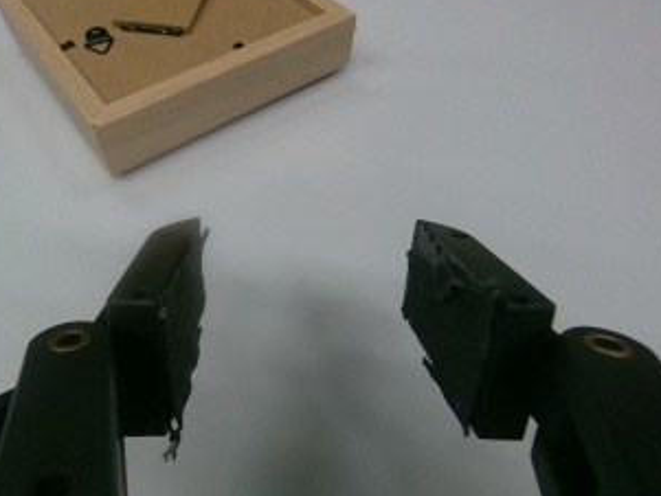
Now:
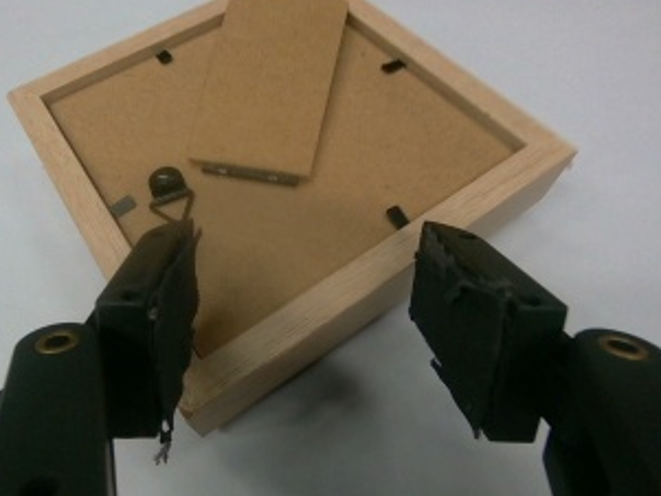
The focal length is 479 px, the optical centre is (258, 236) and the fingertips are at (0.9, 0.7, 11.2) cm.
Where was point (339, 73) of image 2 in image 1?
out of view
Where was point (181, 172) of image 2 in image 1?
[106, 29]
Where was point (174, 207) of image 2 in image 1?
[100, 46]
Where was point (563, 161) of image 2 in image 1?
[348, 19]
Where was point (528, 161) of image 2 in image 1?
[324, 19]
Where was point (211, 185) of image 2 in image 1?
[126, 35]
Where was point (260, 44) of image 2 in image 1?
out of view
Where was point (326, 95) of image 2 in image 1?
out of view
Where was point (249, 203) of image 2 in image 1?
[149, 43]
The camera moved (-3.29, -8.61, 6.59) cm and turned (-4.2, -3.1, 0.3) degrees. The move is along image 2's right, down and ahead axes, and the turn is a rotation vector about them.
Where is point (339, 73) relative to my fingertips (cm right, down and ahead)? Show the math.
In image 1: out of view, so can't triangulate
Depth ≈ 15.2 cm
Right of the camera = (x − centre x) × depth / focal length = (339 − 258) × 15.2 / 479 = 2.6 cm
Down from the camera = (y − centre y) × depth / focal length = (73 − 236) × 15.2 / 479 = -5.2 cm
Offset = (right, down, depth) − fingertips = (2.6, -5.2, 15.2) − (0.9, 0.7, 11.2) = (1.7, -5.9, 4.0) cm
Between the fingers? no
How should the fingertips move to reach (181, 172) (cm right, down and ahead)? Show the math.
In image 1: (106, 29)
Lens distortion: small
With the camera's turn undone = (106, 29) rotated by (4.2, 3.1, -0.3) degrees = (128, -10)
Shift in y = -10 − 172 = -182 px
Pixels from centre = -10 − 236 = -246 px
Depth = (focal length × move down − pixels from centre × move ahead) / shift = (479 × (-8.61) − (-246) × 6.59) / (-182) = (-4124.19 − (-1621.14)) / (-182) = -2503.05 / (-182) = 13.8 cm
Right of the camera = (x − centre x) × depth / focal length = (181 − 258) × 13.8 / 479 = -2.2 cm
Down from the camera = (y − centre y) × depth / focal length = (172 − 236) × 13.8 / 479 = -1.8 cm
Offset = (right, down, depth) − fingertips = (-2.2, -1.8, 13.8) − (0.9, 0.7, 11.2) = (-3.1, -2.5, 2.6) cm
Between the fingers? no
